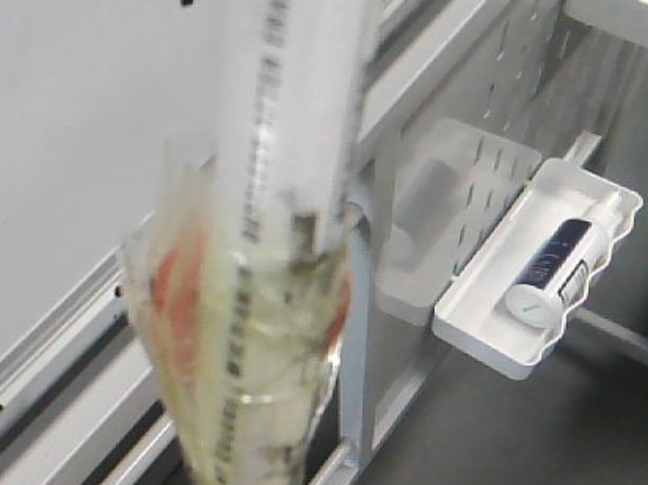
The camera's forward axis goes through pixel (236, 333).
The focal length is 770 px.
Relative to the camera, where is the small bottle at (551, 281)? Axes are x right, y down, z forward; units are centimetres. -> (23.7, -3.9, 58.6)
